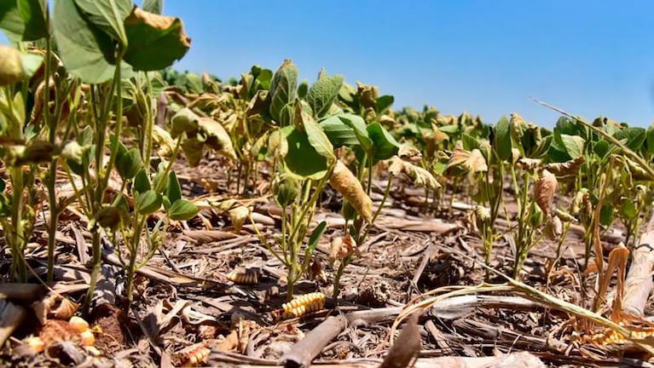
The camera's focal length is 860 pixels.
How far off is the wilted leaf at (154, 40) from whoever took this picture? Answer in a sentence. It's about 0.670 m away.
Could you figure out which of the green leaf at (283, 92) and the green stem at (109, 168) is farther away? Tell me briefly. The green leaf.
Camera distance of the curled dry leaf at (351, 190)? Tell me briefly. Depth: 0.778 m.
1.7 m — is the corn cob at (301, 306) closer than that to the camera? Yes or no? yes
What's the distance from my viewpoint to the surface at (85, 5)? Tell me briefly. Around 0.651 m.
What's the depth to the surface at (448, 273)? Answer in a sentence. Its depth is about 1.074 m.
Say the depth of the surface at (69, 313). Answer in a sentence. I'd estimate 0.748 m.
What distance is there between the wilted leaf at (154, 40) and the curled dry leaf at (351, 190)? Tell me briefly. Close to 0.223 m.
